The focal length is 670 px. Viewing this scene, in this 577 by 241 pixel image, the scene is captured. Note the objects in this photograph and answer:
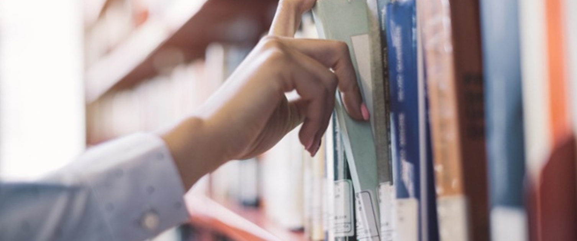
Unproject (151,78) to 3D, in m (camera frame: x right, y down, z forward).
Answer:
(-0.52, -0.16, 2.53)

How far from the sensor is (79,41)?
3.63m

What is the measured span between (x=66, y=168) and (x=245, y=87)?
183 mm

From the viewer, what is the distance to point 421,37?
56 cm

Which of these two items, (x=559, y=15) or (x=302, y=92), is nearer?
(x=559, y=15)

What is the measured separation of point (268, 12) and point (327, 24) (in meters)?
0.71

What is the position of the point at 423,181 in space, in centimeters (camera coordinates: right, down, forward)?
(11, 5, 55)

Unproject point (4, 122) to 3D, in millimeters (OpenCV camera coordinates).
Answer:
(-1584, 14, 3725)

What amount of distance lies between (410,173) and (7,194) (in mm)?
365

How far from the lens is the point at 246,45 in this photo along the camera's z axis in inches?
71.0

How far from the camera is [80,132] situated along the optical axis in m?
3.47

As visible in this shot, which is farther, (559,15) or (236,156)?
(236,156)

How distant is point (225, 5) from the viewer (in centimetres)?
126

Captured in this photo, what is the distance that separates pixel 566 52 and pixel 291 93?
1.63 ft

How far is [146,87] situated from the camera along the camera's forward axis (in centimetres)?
242

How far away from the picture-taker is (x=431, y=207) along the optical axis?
55 centimetres

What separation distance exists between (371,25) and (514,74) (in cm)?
23

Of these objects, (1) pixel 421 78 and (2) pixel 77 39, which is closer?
(1) pixel 421 78

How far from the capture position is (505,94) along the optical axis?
45 centimetres

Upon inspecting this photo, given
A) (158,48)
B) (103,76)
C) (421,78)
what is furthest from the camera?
(103,76)

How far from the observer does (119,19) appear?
2898 mm

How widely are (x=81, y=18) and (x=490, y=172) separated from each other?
3.48m

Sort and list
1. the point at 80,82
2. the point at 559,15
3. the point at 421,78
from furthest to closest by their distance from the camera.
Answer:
the point at 80,82
the point at 421,78
the point at 559,15
